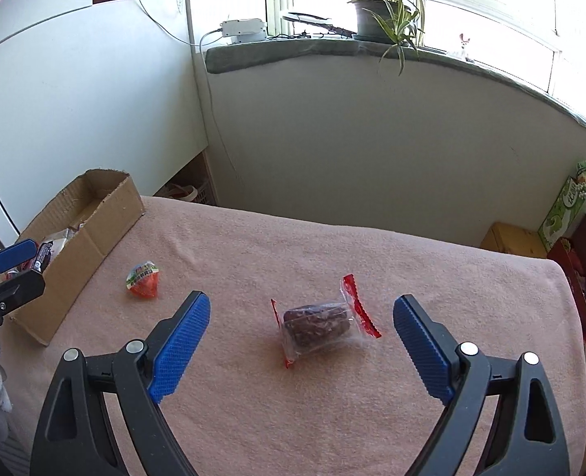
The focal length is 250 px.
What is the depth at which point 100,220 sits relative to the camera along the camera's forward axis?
0.24m

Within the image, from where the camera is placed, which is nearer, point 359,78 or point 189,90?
point 359,78

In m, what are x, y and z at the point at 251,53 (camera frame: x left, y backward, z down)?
(0.109, -0.504, -0.465)

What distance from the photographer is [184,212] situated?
0.31 meters

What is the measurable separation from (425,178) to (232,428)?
0.67m

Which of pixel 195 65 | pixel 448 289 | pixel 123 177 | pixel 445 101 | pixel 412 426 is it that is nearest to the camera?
pixel 412 426

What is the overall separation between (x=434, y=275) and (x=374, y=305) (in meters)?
0.07

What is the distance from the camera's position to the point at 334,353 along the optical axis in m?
0.18

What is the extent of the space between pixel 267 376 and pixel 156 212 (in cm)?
26.4

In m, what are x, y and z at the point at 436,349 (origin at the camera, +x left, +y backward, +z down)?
(-0.047, -0.068, 0.038)

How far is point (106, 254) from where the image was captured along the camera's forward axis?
0.26 metres

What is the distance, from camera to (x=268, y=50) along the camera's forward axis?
0.49 m

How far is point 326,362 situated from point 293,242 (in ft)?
0.43

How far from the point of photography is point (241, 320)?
0.671 ft

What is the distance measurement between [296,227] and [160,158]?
499 millimetres

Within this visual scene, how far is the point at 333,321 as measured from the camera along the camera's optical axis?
0.17 meters

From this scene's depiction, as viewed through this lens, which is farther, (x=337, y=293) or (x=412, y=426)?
(x=337, y=293)

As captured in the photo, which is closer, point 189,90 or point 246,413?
point 246,413

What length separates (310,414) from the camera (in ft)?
0.48

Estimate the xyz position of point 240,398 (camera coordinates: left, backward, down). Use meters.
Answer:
(0.040, -0.157, 0.120)

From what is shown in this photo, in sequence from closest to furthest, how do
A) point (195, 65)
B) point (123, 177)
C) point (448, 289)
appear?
point (448, 289)
point (123, 177)
point (195, 65)

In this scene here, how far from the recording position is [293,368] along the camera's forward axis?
6.83 inches

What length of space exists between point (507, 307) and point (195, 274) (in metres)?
0.32
